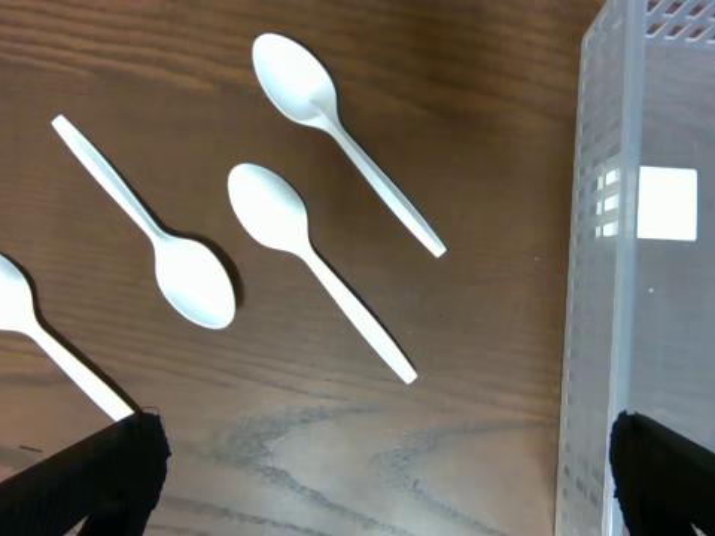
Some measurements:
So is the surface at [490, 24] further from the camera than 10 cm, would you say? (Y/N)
Y

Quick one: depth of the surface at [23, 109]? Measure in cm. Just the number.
30.6

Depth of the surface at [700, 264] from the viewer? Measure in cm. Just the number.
28.9

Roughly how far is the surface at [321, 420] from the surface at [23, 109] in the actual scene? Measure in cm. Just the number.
26.4

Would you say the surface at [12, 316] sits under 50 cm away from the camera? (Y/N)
Y

